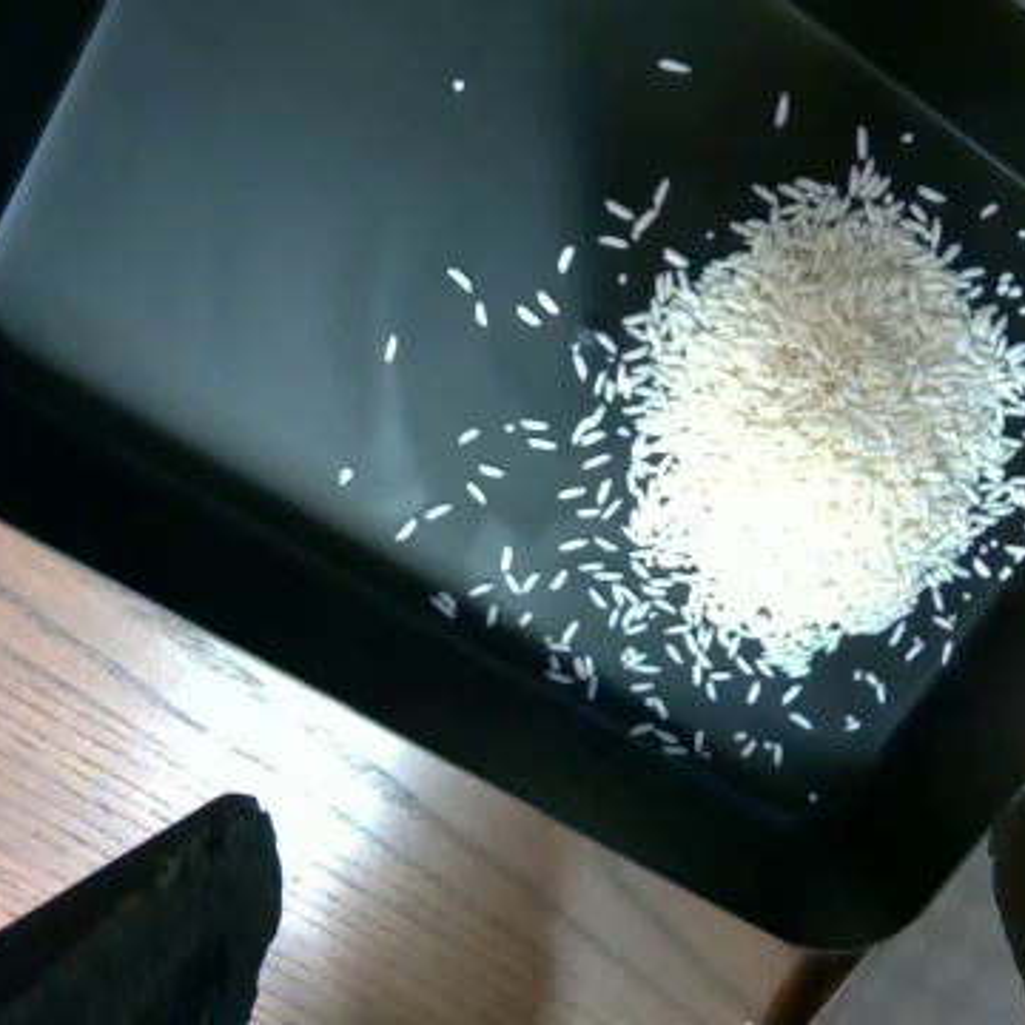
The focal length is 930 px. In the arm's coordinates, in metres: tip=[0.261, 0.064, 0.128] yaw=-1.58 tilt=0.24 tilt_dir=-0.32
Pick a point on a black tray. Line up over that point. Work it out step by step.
Black tray: at (106, 266)
Going straight down, the gripper lands at: (586, 529)
Offset right in the image ≈ -0.108 m
Offset up in the image ≈ 0.061 m
Image right, in the arm's axes = (cos(yaw), sin(yaw)) = (cos(-1.58), sin(-1.58)) = (-0.009, -1.000)
Image up, in the arm's axes = (-sin(yaw), cos(yaw)) = (1.000, -0.009)
Move = offset right × image right + offset up × image up = -0.108 × (-0.009, -1.000) + 0.061 × (1.000, -0.009) = (0.062, 0.107) m
Goal = tip + move = (0.261, 0.064) + (0.062, 0.107) = (0.323, 0.171) m
Distance to move = √(0.062² + 0.107²) = 0.124 m
Lined up to begin with (within 0.02 m)? 0.124 ≥ 0.02, so no
